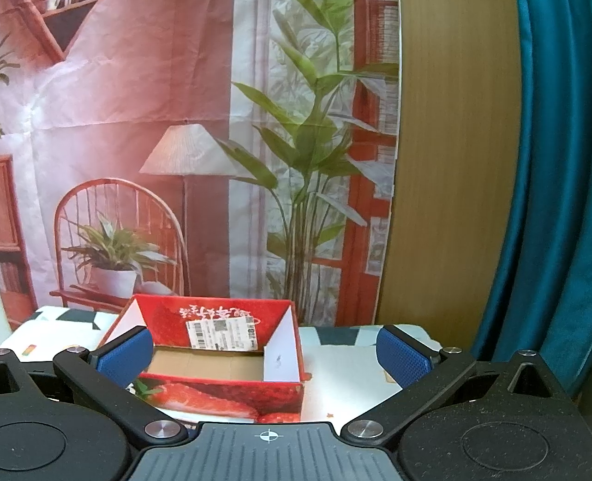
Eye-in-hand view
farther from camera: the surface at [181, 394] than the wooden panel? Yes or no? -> No
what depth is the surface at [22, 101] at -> About 70.5cm
